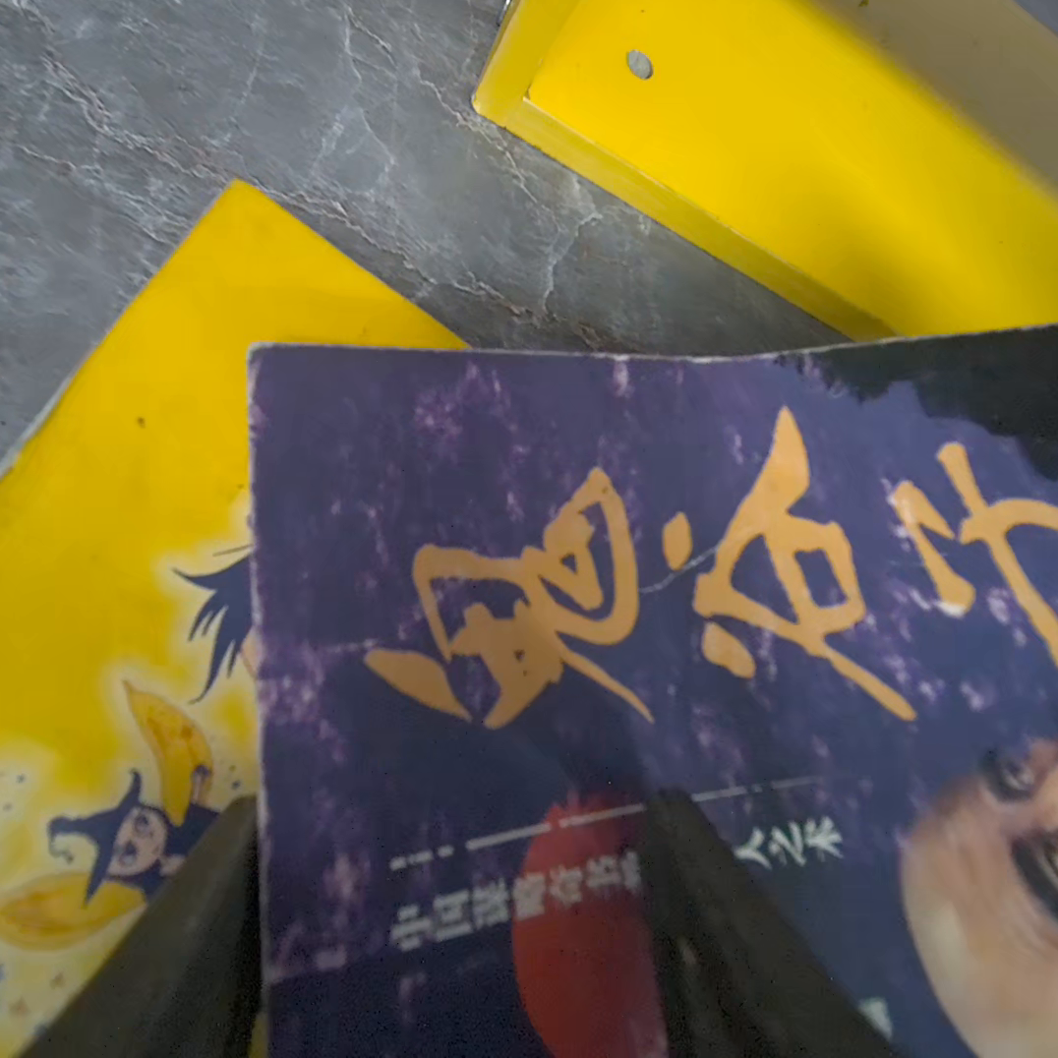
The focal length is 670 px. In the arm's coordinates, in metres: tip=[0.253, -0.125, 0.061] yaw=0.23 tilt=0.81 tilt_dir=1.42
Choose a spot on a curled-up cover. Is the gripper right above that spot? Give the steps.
Curled-up cover: pixel (954, 601)
Spot straight below the gripper: (439, 843)
Gap right in the picture ≈ 0.087 m
Gap up in the picture ≈ 0.032 m
Picture right, in the arm's axes = (cos(yaw), sin(yaw)) = (cos(0.23), sin(0.23)) = (0.974, 0.228)
Picture up, in the arm's axes = (-sin(yaw), cos(yaw)) = (-0.228, 0.974)
Move = gap right × picture right + gap up × picture up = 0.087 × (0.974, 0.228) + 0.032 × (-0.228, 0.974) = (0.077, 0.051) m
Goal = tip + move = (0.253, -0.125) + (0.077, 0.051) = (0.330, -0.074) m
Length of the move = √(0.077² + 0.051²) = 0.092 m
Lined up (within 0.02 m)? 0.092 ≥ 0.02, so no
